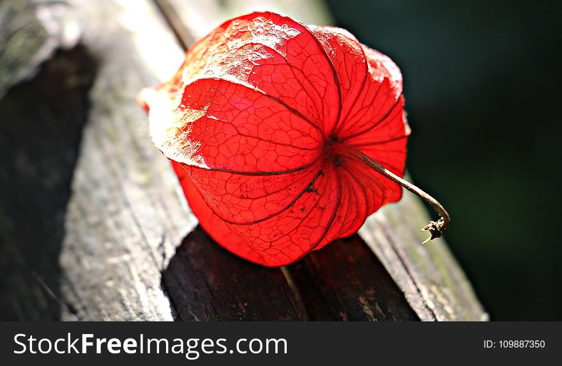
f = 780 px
In this photo, of pixel (64, 8) and pixel (176, 278), the more distant one is pixel (64, 8).
Measured from the camera, pixel (63, 229) is 16.6 cm away.
Measured from the camera, the flower stem @ (405, 184) is 13.7 cm away.
The estimated depth of pixel (177, 247) from the camera is 15.9 cm.
